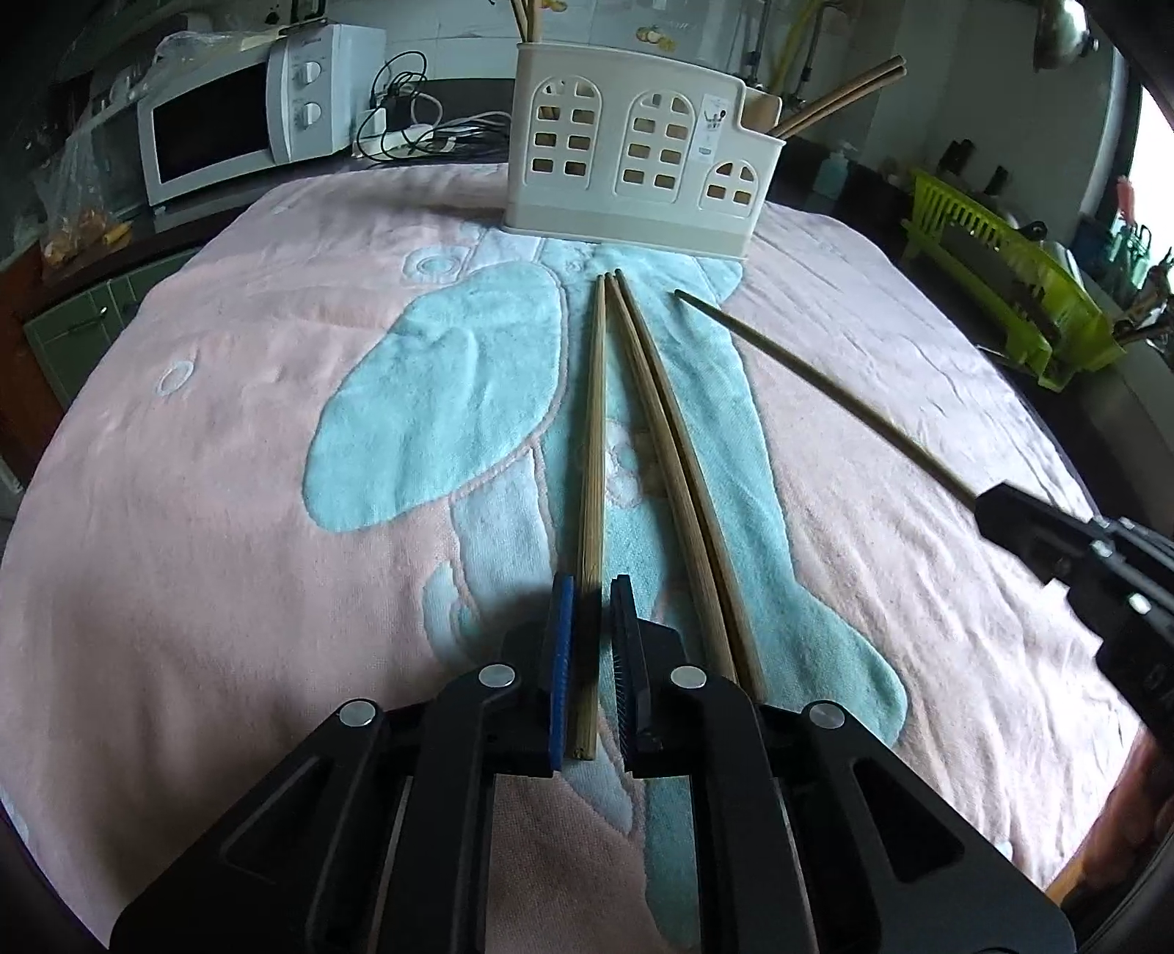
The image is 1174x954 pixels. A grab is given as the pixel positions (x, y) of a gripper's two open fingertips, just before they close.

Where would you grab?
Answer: [[821, 422], [887, 416]]

